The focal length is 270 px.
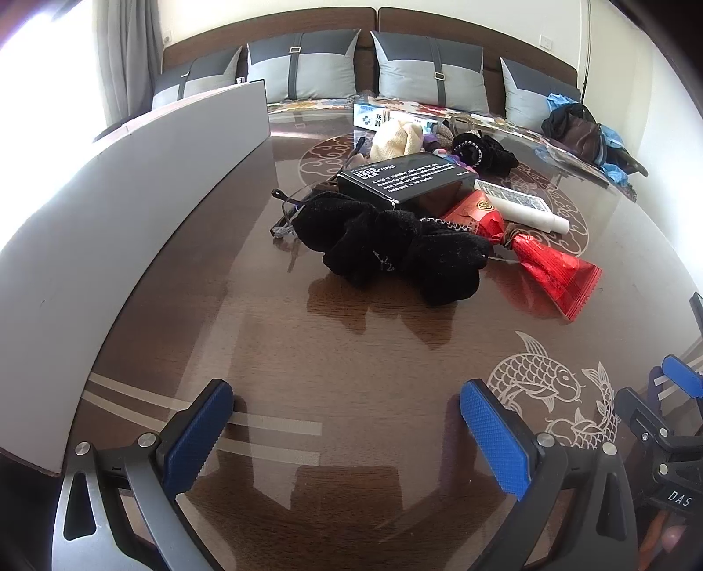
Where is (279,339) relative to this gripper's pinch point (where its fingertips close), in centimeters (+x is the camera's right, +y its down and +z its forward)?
(-3.3, -1.7, 0.3)

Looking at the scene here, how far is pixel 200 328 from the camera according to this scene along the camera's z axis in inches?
5.40

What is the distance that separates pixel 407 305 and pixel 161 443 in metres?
0.131

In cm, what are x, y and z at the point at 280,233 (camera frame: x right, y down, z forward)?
(-4.6, -5.1, 18.4)

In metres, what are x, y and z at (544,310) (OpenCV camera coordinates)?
(0.131, 0.004, 0.142)

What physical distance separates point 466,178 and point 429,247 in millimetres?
108

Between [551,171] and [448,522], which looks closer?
[448,522]

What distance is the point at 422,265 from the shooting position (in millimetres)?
131

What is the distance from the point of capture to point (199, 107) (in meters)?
0.179

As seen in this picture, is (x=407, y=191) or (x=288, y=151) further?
(x=288, y=151)

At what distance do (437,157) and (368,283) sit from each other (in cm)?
14.6

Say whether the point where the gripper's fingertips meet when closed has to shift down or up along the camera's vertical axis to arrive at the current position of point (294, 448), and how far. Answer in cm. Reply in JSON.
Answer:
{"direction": "down", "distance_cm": 2.5}

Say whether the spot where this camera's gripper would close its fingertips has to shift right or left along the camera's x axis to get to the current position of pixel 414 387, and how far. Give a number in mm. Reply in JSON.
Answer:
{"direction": "right", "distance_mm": 32}

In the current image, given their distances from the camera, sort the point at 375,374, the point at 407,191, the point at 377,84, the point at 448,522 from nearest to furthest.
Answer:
1. the point at 448,522
2. the point at 375,374
3. the point at 407,191
4. the point at 377,84

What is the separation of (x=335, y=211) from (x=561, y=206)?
1.007ft

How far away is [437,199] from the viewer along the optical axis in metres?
0.174

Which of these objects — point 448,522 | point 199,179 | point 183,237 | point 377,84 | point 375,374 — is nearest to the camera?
point 448,522

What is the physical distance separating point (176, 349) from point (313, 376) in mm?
80

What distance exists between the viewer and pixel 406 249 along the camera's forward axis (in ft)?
0.426

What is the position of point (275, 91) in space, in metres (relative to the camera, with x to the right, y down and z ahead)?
(-0.320, -0.992, 0.940)

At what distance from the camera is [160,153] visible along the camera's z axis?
0.500 feet

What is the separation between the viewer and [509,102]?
922 mm

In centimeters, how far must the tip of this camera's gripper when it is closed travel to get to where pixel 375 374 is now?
1.7

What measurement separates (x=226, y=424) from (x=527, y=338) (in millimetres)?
164

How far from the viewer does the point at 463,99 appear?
3.009ft

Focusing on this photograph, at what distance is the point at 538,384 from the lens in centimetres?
11.2
